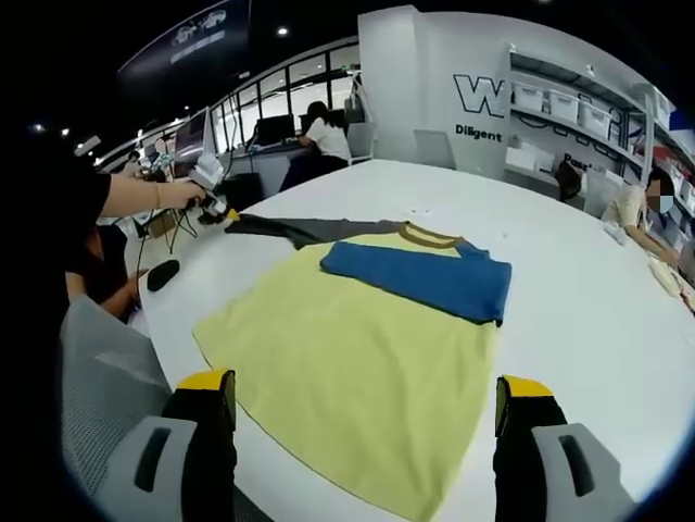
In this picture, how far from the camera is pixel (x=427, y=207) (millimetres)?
557

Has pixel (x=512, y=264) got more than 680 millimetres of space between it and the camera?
No.

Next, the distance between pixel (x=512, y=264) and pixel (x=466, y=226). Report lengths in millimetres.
150

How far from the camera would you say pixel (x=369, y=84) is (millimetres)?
1894

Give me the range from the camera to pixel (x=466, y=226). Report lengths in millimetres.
466

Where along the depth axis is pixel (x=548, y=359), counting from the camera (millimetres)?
198

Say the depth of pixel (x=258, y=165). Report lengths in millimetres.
2102

